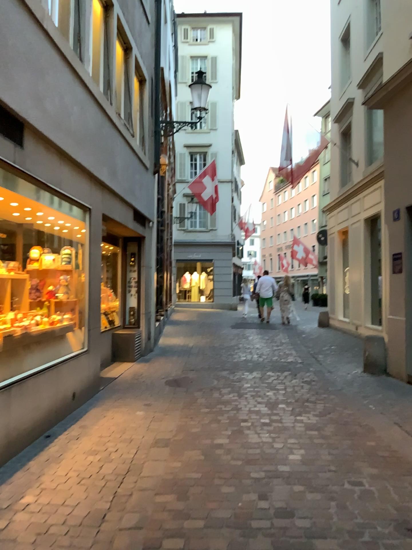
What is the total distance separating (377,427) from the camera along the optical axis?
14.1 feet

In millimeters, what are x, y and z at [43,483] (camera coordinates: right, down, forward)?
(-1066, 1407, 3021)

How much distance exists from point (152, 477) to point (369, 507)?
55.5 inches

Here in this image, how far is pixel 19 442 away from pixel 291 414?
2538 millimetres

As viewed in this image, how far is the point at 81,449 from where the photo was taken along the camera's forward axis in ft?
12.0

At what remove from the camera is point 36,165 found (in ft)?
12.4

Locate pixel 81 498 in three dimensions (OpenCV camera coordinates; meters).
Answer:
(-0.77, 1.42, 2.86)

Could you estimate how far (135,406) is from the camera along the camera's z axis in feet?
16.2

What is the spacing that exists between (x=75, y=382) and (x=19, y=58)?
3.19m

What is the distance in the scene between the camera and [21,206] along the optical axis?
4367 mm

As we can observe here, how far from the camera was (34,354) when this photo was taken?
403cm

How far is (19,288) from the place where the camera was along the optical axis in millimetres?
4430

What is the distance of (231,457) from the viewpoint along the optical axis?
3.50 metres

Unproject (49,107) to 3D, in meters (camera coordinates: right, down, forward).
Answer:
(-1.34, -1.39, 3.97)

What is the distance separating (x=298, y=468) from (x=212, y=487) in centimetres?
69

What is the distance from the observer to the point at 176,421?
4.42 meters
